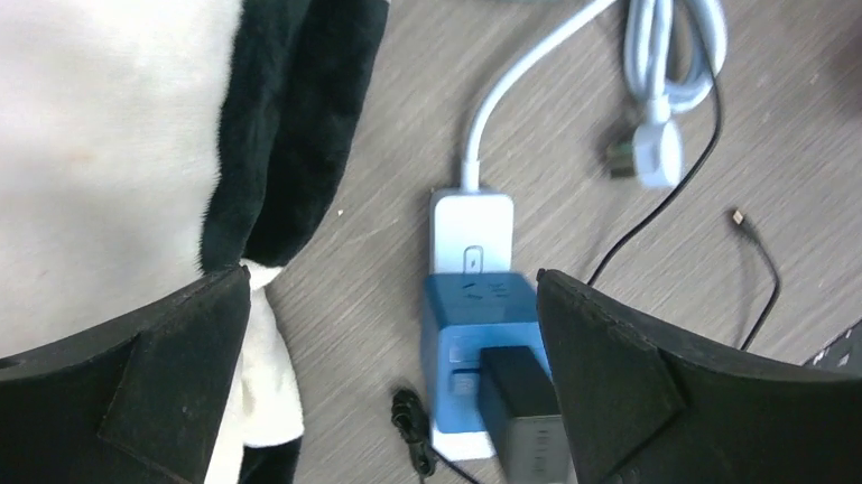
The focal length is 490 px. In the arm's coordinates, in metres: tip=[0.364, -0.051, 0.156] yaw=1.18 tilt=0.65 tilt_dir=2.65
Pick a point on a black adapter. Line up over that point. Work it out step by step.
Black adapter: at (520, 411)
Spot straight below the gripper: (378, 196)
Error right in the picture ≈ 0.048 m
Error up in the picture ≈ -0.059 m
Picture right, in the arm's axes = (cos(yaw), sin(yaw)) = (cos(1.18), sin(1.18)) = (0.381, 0.925)
Picture up, in the arm's axes = (-sin(yaw), cos(yaw)) = (-0.925, 0.381)
Move = error right · picture right + error up · picture up = 0.048 · (0.381, 0.925) + (-0.059) · (-0.925, 0.381) = (0.073, 0.022) m
Goal = tip + move = (0.364, -0.051) + (0.073, 0.022) = (0.437, -0.029) m
Distance to move = √(0.073² + 0.022²) = 0.076 m
Lined up before the move (within 0.02 m)? 0.076 ≥ 0.02, so no
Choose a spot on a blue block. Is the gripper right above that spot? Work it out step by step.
Blue block: at (481, 315)
Spot straight below the gripper: (378, 196)
Error right in the picture ≈ 0.045 m
Error up in the picture ≈ -0.043 m
Picture right, in the arm's axes = (cos(yaw), sin(yaw)) = (cos(1.18), sin(1.18)) = (0.381, 0.925)
Picture up, in the arm's axes = (-sin(yaw), cos(yaw)) = (-0.925, 0.381)
Move = error right · picture right + error up · picture up = 0.045 · (0.381, 0.925) + (-0.043) · (-0.925, 0.381) = (0.057, 0.025) m
Goal = tip + move = (0.364, -0.051) + (0.057, 0.025) = (0.421, -0.026) m
Distance to move = √(0.057² + 0.025²) = 0.062 m
Lined up (within 0.02 m)? 0.062 ≥ 0.02, so no
